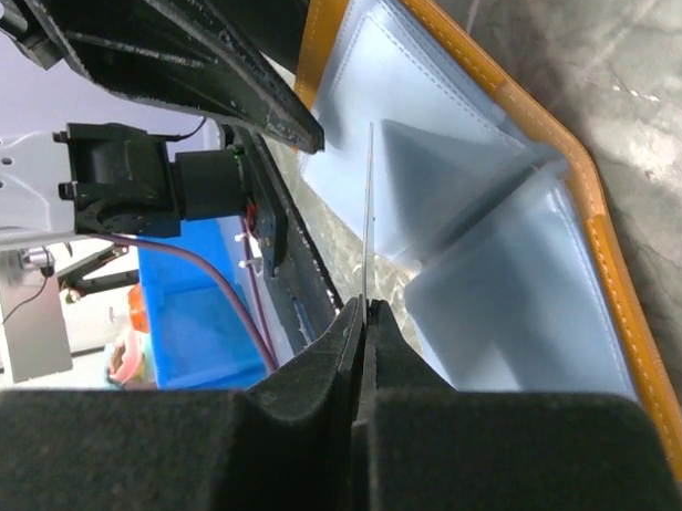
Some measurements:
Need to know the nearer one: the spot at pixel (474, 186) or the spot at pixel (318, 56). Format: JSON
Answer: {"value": "spot at pixel (474, 186)"}
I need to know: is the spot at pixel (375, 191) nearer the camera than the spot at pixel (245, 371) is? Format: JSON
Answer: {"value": true}
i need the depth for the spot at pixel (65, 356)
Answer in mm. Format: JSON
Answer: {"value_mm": 1032}
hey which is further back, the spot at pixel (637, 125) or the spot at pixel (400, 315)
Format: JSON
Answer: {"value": "spot at pixel (400, 315)"}
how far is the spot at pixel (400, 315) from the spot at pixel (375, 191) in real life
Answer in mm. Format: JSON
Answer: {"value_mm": 86}
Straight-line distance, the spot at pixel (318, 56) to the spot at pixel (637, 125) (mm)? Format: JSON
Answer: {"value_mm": 99}
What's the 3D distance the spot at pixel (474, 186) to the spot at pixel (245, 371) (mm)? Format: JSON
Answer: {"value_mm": 465}
